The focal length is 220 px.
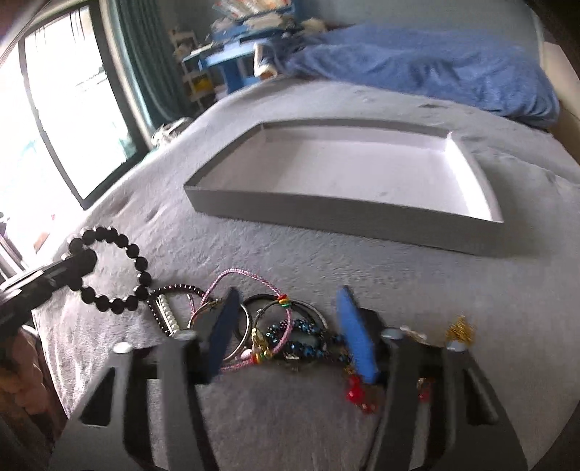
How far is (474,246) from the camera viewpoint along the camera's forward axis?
0.413 feet

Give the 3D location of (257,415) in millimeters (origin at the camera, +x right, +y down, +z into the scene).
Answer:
(-16, 99, 95)

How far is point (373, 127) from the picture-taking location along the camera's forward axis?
0.861ft

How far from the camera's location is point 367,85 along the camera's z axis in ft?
2.239

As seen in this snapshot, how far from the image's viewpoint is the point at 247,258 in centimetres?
18.1

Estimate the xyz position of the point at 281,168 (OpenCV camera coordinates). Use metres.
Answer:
(-0.007, -0.087, 0.271)

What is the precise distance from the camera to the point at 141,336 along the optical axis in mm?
142

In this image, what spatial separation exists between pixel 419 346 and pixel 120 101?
7.462ft

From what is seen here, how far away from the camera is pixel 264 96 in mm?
627

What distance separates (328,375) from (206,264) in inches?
5.23

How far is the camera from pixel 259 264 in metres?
0.174

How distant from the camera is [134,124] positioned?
147.9 centimetres

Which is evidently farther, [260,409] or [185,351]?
[260,409]

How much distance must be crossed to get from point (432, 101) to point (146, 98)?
1.955 metres

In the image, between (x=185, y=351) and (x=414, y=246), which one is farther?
(x=414, y=246)

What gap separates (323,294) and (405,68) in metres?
0.905

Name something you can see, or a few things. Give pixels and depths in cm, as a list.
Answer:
- shallow grey box (344, 213): 15.6 cm

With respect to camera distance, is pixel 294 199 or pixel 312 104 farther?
pixel 312 104
